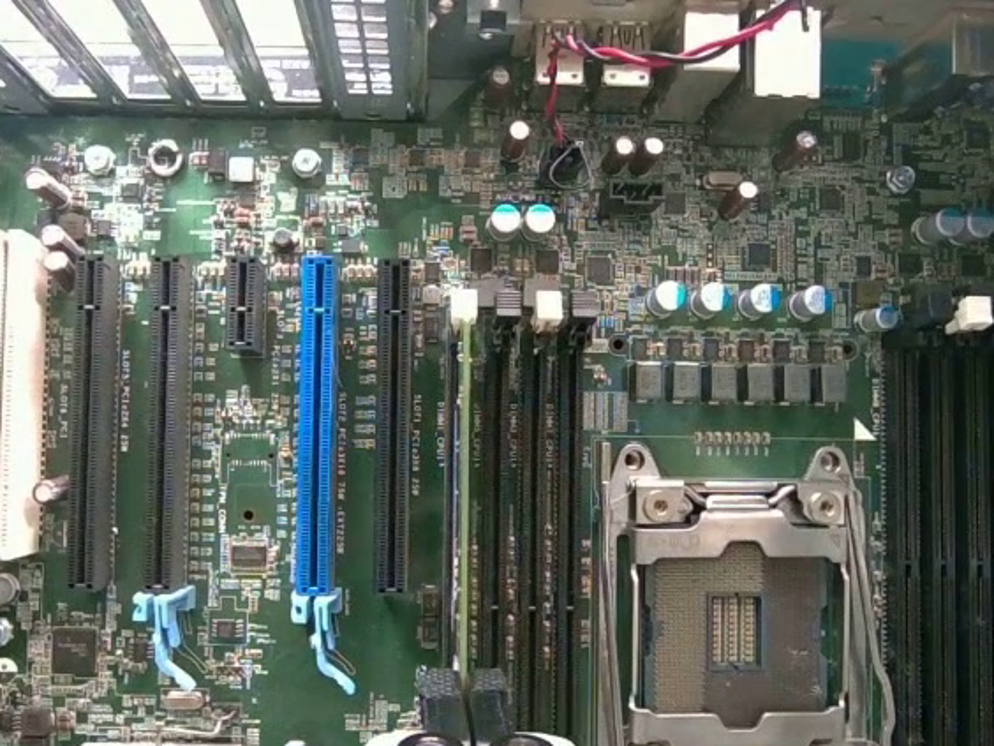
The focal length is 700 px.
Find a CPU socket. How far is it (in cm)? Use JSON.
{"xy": [741, 609], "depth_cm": 19.3}
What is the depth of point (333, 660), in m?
0.19
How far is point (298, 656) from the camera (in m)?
0.19
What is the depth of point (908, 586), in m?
0.19
